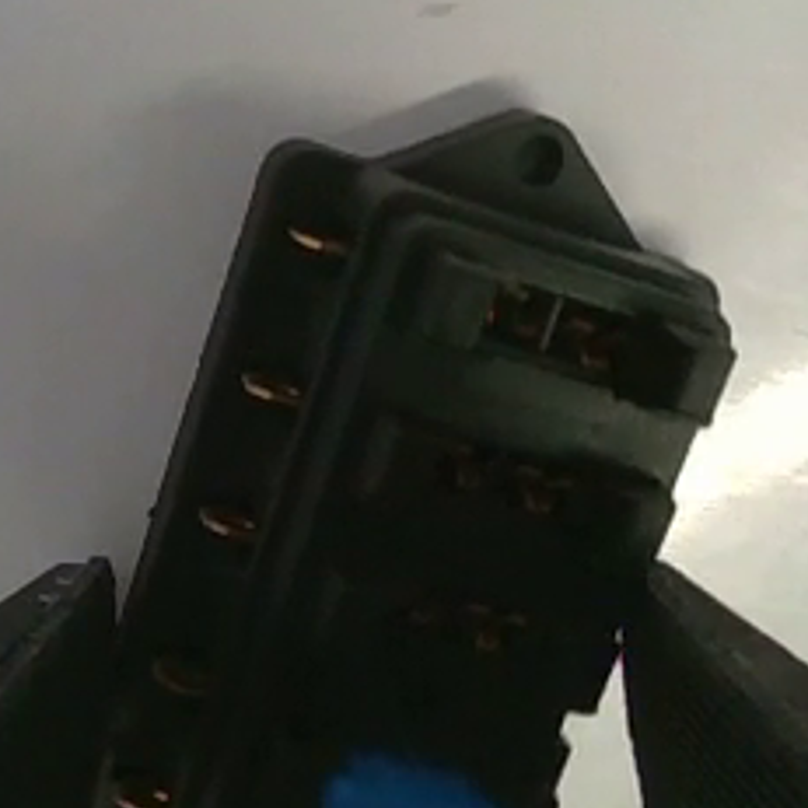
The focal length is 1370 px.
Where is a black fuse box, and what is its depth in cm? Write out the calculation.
Location: (421, 585)
Edges: (147, 536), (607, 682)
Span in the image = sqrt((607 - 147)**2 + (682 - 536)**2) = 483 px
True span ~ 4.8 cm
Depth = focal length * true span / span in the image = 1370 * 4.8 / 483 = 13.6 cm
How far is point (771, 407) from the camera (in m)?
0.167
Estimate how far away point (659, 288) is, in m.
0.131
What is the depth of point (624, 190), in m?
0.155
